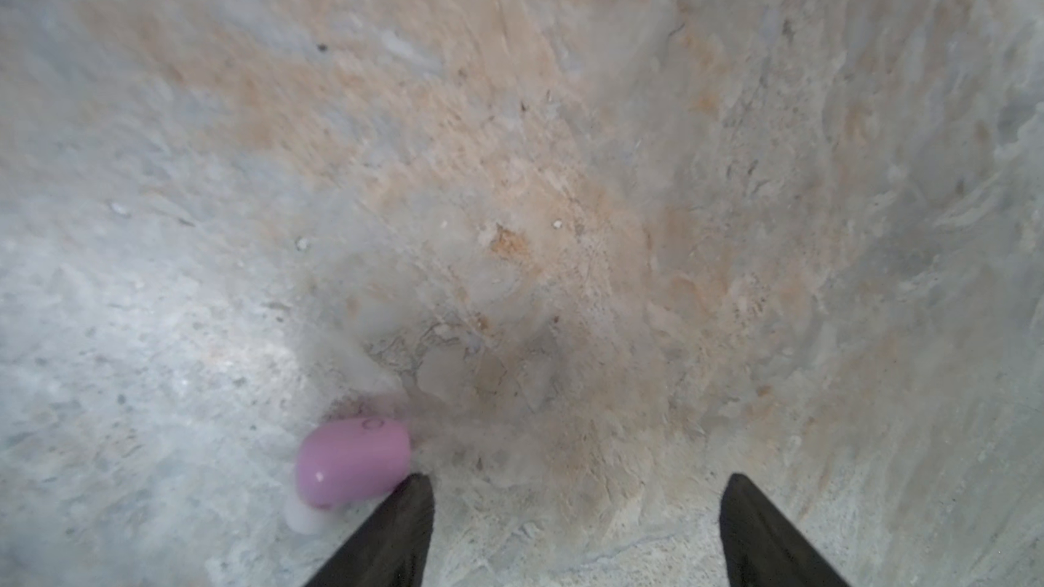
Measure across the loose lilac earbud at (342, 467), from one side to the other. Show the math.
True span ≈ 1.7 cm
Opposite edges: (320, 425), (361, 502)
Span in the image = √((361 - 320)² + (502 - 425)²) = 87 px
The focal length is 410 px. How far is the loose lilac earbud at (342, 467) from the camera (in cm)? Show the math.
Distance from the camera = focal length · true span / span in the image = 410 · 1.7 / 87 = 8.0 cm
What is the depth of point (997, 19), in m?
0.132
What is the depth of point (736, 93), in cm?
10.7
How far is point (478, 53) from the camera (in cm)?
8.6
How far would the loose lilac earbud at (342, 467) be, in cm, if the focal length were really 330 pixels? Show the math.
Distance from the camera = focal length · true span / span in the image = 330 · 1.7 / 87 = 6.4 cm
